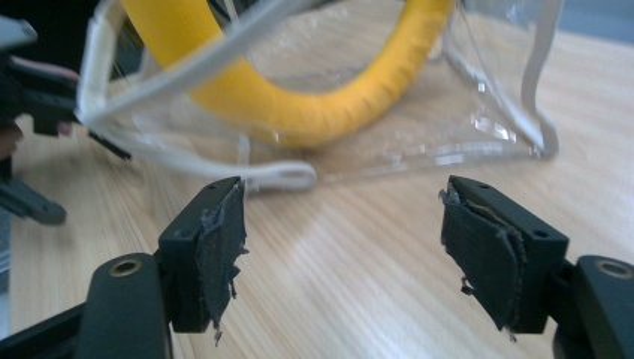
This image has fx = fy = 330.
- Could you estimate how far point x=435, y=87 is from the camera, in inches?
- 13.2 inches
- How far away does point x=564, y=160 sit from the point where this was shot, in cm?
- 24.3 centimetres
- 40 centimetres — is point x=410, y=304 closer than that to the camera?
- yes
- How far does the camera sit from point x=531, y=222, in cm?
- 7.3 centimetres
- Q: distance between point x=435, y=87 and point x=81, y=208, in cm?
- 34.8 centimetres
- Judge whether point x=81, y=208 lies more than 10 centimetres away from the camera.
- yes
